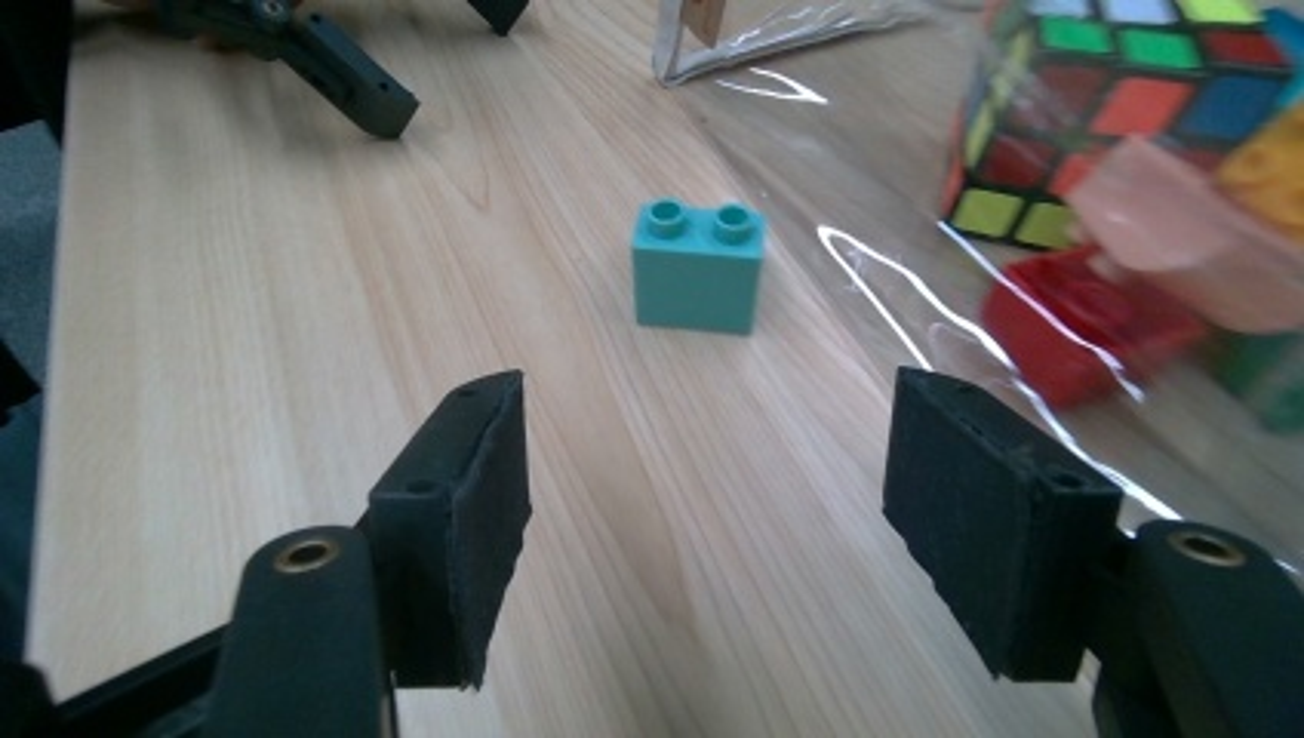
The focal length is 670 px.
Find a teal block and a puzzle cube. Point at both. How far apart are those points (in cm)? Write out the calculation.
Teal block: pixel (699, 247), depth ~ 15.9 cm
Puzzle cube: pixel (1105, 69), depth ~ 15.0 cm
Gap in the image plane ~ 10.0 cm
Depth gap = 15.9 - 15.0 = 0.9 cm
Distance = sqrt(gap in the image plane**2 + depth gap**2) = sqrt(10.0**2 + 0.9**2) = 10.0 cm
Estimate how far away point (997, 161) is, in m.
0.17
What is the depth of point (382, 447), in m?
0.16
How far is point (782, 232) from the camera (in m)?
0.20
